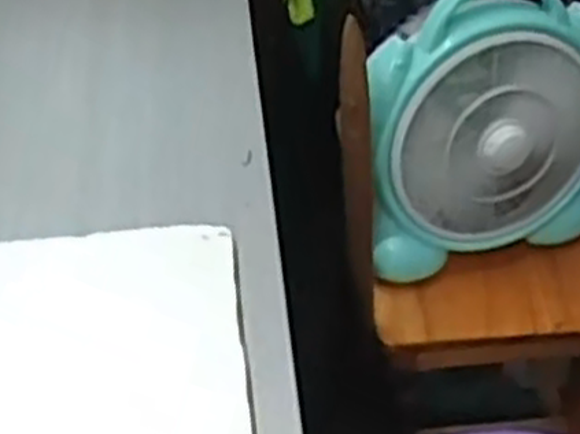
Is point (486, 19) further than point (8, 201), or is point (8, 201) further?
point (486, 19)

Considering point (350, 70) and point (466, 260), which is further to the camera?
point (466, 260)

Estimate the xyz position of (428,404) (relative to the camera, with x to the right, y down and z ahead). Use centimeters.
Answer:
(15.7, 21.4, 116.2)

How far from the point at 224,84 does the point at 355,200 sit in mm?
230

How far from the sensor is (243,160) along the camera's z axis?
52.6 centimetres

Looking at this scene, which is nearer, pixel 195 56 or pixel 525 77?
pixel 195 56

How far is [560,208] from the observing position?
877 millimetres

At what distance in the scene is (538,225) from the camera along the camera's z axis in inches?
34.68

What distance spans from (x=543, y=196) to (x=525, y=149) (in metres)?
0.075

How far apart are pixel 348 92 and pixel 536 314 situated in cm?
28.8

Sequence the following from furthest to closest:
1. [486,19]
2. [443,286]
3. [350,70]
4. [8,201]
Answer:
[443,286] → [486,19] → [350,70] → [8,201]

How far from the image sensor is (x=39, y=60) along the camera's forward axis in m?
0.558

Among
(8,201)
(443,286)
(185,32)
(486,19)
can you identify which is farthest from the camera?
(443,286)

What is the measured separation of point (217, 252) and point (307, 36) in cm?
42.4

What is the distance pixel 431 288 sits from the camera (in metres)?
0.856

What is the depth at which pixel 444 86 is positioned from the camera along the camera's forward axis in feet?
2.707

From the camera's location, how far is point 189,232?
47.7cm

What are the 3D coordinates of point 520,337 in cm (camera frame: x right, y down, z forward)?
(19.0, 9.9, 83.6)

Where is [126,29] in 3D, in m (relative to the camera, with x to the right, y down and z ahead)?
(-0.089, -0.103, 0.583)

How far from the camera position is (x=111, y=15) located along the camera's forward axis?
588mm

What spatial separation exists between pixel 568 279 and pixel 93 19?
48.1 centimetres

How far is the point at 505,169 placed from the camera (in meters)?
0.823
